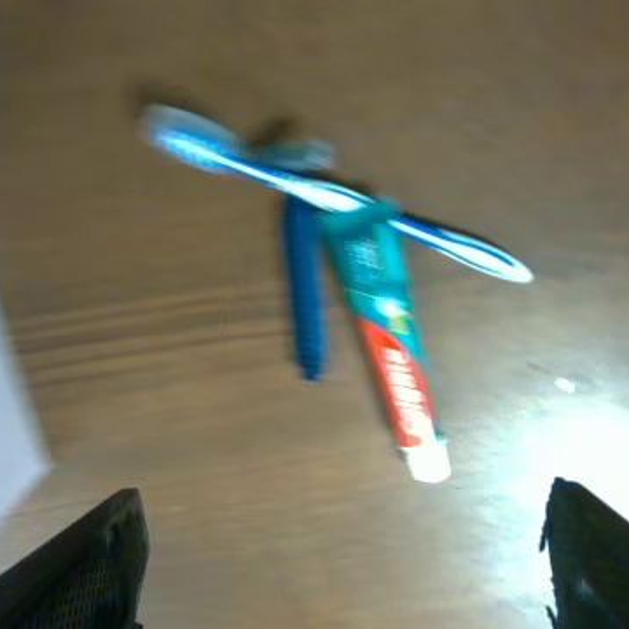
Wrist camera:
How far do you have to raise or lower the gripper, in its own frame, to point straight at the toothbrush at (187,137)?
3.7 centimeters up
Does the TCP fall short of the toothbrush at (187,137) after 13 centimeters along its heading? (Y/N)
Y
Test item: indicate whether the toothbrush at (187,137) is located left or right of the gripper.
left
